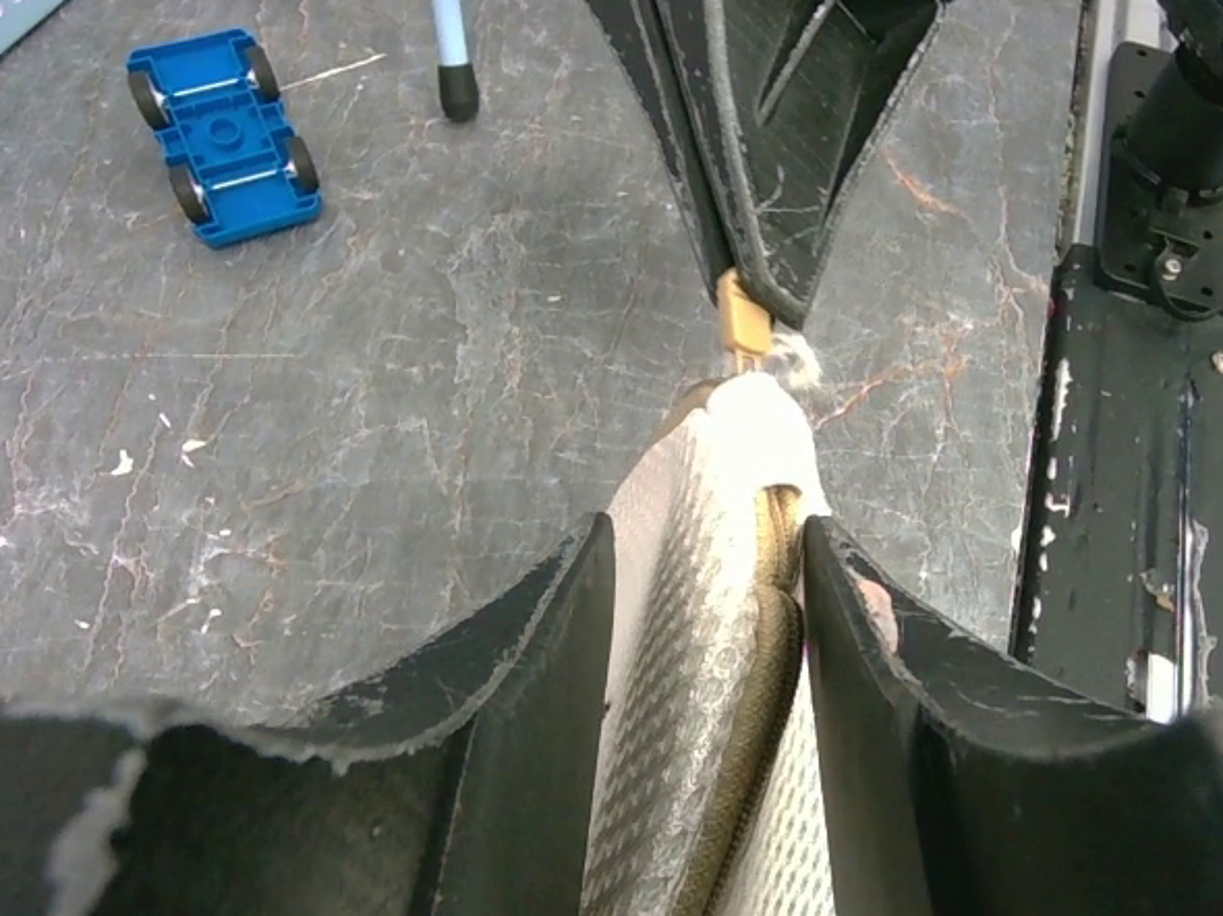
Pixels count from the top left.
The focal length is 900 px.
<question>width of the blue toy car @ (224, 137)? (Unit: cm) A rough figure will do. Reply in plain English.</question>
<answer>Side to side, the width of the blue toy car @ (224, 137) is about 6 centimetres.</answer>
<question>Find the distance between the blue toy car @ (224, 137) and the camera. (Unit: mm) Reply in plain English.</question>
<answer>The range from the camera to the blue toy car @ (224, 137) is 401 millimetres.</answer>
